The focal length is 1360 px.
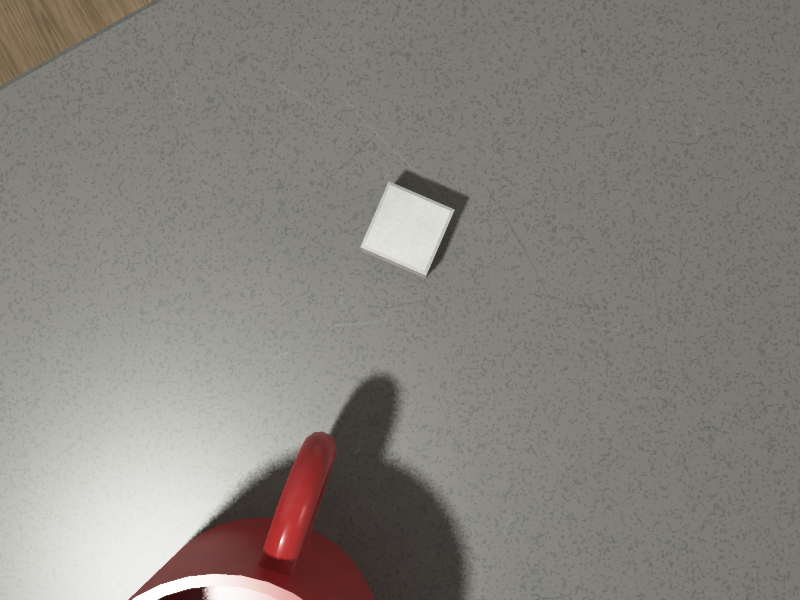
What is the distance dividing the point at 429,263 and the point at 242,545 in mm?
109

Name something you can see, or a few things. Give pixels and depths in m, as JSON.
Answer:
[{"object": "block", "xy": [406, 229], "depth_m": 0.440}]

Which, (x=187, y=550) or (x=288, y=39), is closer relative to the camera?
(x=187, y=550)

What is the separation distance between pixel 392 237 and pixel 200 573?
0.444ft

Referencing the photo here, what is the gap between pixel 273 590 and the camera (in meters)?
0.349

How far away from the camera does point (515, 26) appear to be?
465mm

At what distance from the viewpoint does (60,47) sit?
4.077ft

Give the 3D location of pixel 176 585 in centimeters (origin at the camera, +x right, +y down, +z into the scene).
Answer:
(-5.7, 7.3, 34.9)

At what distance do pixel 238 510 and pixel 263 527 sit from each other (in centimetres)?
2.6

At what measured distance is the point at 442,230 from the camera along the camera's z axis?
440 mm

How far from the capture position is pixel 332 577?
0.403m

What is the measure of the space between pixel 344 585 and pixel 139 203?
149 mm

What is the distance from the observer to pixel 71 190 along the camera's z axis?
46.3 centimetres

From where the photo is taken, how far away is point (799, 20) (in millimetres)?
465

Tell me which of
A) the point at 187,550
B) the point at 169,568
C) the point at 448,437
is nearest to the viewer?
the point at 169,568

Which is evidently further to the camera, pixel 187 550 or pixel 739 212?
pixel 739 212

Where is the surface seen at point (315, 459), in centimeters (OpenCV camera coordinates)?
(-2.3, 4.4, 37.7)

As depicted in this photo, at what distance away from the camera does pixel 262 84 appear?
464 mm
